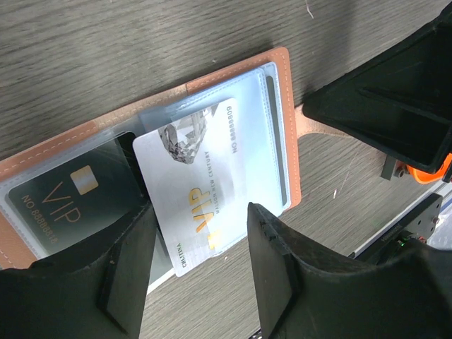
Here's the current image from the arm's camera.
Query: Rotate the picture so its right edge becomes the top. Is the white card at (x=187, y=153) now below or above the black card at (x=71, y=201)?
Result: above
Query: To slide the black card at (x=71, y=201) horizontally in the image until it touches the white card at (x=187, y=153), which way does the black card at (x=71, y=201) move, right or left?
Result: right
